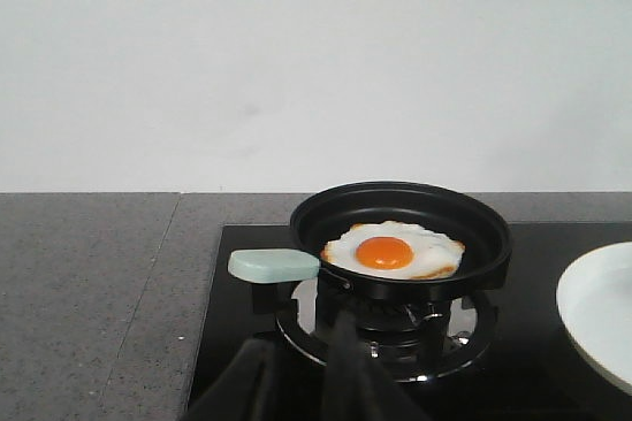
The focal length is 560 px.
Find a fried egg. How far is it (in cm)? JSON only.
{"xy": [393, 250], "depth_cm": 41.7}
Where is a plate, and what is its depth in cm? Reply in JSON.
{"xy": [617, 292], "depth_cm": 49.1}
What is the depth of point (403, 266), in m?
0.408
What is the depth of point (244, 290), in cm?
50.4
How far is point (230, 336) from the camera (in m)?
0.445
